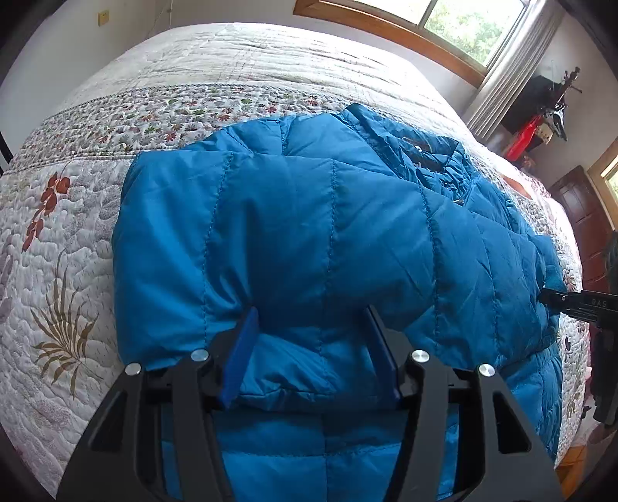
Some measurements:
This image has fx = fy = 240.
Work out which of the point at (430, 112) and the point at (385, 439) is closer to the camera.
The point at (385, 439)
From this vantage point, how far off is the point at (449, 100)?
About 50.9 inches
From the camera, how far is the point at (165, 265)?
About 3.7 inches
